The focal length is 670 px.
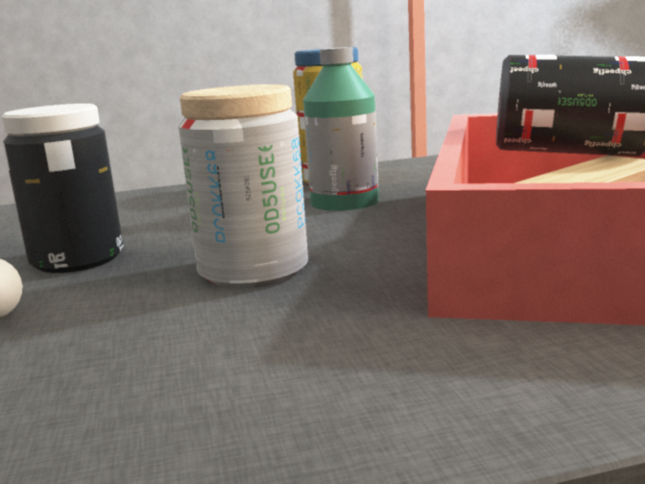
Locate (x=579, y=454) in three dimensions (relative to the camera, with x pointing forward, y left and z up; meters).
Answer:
(0.257, -0.098, -0.082)

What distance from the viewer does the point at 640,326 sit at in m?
0.357

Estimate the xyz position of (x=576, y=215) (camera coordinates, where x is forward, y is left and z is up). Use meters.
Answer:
(0.348, -0.132, 0.014)

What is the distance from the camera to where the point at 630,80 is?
0.477m

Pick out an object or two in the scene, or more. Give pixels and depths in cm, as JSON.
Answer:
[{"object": "jar", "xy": [244, 184], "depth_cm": 42.0}, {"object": "can", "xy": [579, 104], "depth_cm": 48.3}, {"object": "bottle", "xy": [341, 135], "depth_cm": 59.9}]

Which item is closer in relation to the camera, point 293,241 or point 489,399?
point 489,399

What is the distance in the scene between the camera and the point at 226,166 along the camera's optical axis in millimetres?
416

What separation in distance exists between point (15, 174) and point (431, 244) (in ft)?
1.004

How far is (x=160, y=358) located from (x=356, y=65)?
1.406 ft

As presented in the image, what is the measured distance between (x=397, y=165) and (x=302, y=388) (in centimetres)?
52.0

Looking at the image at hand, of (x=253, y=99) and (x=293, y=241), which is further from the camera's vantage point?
(x=293, y=241)

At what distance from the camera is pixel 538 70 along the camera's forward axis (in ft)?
1.618

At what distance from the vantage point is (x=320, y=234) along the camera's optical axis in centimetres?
55.2

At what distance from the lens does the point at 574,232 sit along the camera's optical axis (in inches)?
13.81

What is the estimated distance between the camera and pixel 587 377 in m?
0.310

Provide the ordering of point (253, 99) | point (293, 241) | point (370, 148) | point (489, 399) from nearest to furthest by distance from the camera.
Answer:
point (489, 399)
point (253, 99)
point (293, 241)
point (370, 148)

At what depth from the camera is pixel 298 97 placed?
696mm

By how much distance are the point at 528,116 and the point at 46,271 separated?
37.8 cm
